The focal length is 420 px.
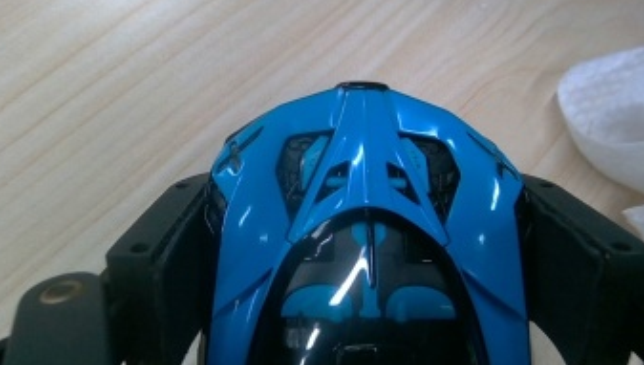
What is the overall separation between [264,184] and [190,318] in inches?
1.11

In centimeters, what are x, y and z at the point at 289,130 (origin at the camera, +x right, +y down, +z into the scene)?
(-0.6, -1.0, 8.2)

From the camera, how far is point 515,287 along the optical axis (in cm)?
7.3

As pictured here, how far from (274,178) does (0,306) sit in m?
0.094

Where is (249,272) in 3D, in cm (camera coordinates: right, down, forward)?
(-1.3, 1.6, 7.3)

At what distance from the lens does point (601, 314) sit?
0.217ft

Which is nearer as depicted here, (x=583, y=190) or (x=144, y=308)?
(x=144, y=308)

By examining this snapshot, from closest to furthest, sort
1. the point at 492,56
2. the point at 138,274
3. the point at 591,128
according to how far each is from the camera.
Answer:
the point at 138,274
the point at 591,128
the point at 492,56

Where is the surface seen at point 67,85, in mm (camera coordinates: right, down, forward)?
(-85, -33, 137)

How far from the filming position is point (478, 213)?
7.6 cm

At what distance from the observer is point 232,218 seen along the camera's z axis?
75mm

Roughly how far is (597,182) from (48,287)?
0.146 m

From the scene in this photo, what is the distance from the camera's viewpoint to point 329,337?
2.71 inches

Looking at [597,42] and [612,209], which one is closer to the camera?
[612,209]

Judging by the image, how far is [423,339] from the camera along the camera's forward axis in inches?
2.72

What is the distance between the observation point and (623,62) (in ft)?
0.394

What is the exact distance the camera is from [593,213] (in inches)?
2.92

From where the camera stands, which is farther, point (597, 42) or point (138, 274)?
point (597, 42)

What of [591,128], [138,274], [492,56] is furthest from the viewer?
[492,56]

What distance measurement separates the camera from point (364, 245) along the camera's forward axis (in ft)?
0.236

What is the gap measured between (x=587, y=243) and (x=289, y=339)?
51 mm

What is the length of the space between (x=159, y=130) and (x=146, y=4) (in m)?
0.053

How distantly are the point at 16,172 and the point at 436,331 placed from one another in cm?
13.0
